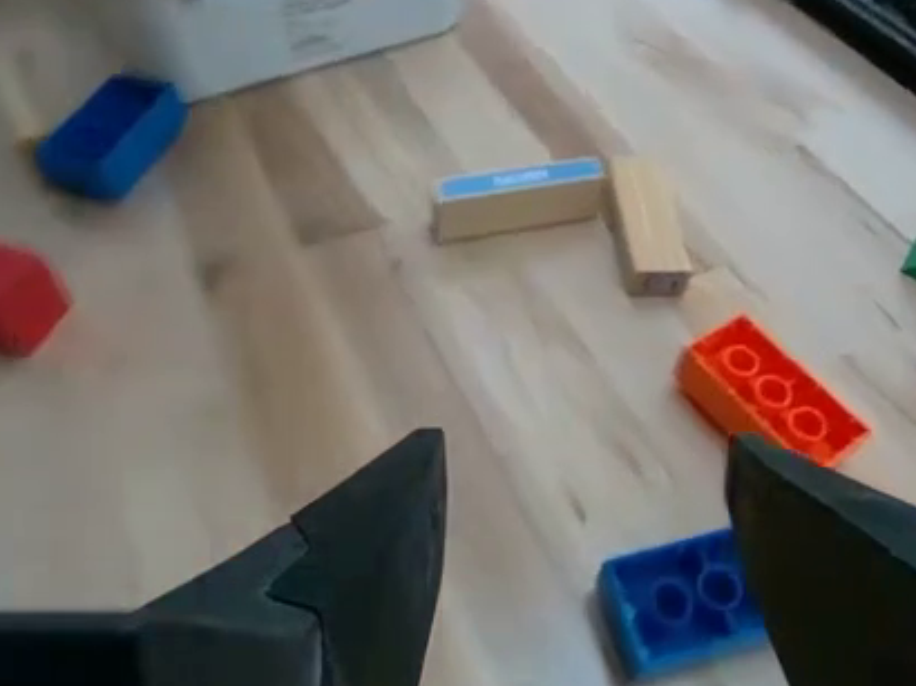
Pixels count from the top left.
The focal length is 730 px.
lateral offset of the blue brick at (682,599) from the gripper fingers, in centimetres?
right by 3.5
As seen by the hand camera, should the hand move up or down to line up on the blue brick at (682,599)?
down
